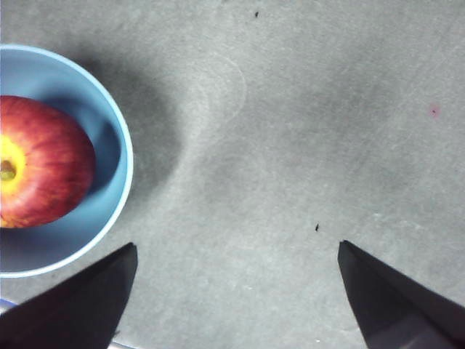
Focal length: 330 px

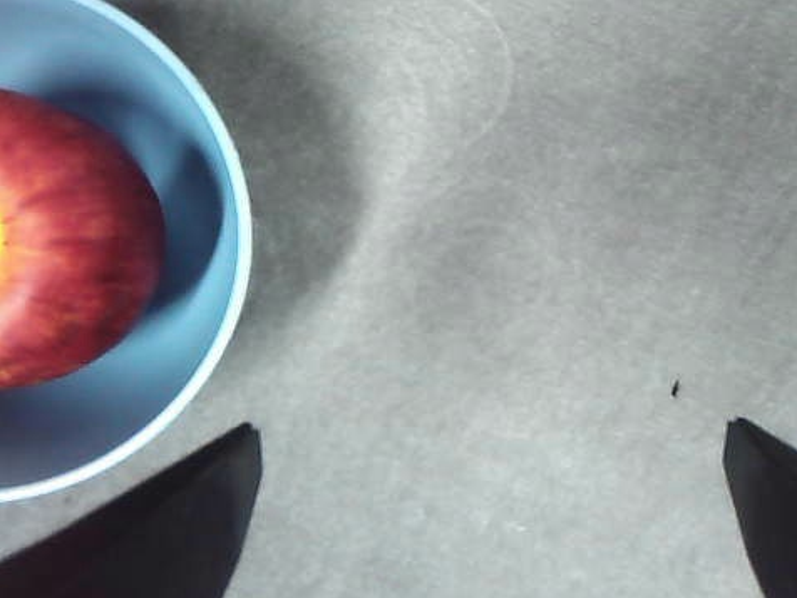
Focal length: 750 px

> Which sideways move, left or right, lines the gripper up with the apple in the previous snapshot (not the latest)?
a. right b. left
b
